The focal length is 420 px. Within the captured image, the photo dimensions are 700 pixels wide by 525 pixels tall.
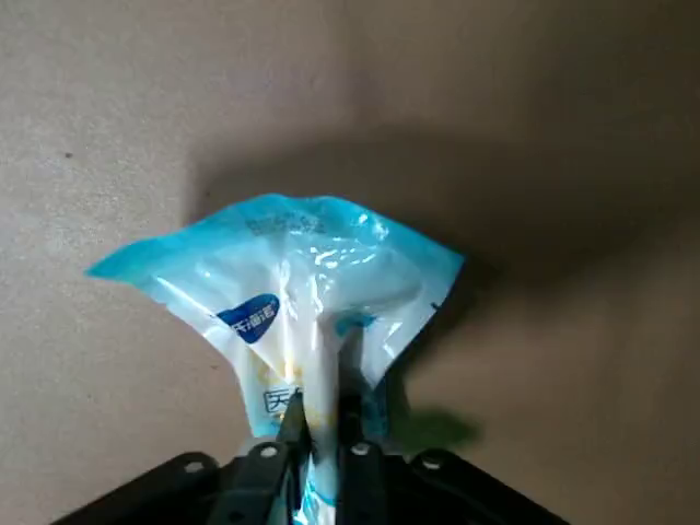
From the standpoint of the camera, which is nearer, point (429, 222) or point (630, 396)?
point (429, 222)

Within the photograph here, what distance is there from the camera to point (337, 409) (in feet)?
0.425

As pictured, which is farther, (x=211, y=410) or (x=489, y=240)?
(x=211, y=410)

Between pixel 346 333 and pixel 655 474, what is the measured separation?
197 mm

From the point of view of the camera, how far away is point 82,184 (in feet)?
0.387

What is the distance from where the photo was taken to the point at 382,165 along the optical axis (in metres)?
0.117

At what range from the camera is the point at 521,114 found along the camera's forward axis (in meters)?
0.110

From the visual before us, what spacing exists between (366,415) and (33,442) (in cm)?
15.5

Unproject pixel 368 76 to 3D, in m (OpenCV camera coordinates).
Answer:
(0.004, -0.046, 0.103)

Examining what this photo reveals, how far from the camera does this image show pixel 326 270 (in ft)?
0.386

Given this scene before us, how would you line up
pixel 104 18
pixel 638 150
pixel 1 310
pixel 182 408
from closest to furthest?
pixel 104 18, pixel 638 150, pixel 1 310, pixel 182 408

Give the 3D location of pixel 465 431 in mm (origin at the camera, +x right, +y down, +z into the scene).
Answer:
(51, 75, 188)

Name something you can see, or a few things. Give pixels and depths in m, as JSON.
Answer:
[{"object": "medical cotton swabs", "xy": [312, 289], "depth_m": 0.120}]

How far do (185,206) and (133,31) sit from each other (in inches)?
1.77

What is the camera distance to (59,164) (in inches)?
4.50

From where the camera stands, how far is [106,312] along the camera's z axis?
5.70 inches

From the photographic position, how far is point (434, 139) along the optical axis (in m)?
0.113

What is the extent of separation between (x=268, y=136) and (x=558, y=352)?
0.431 feet
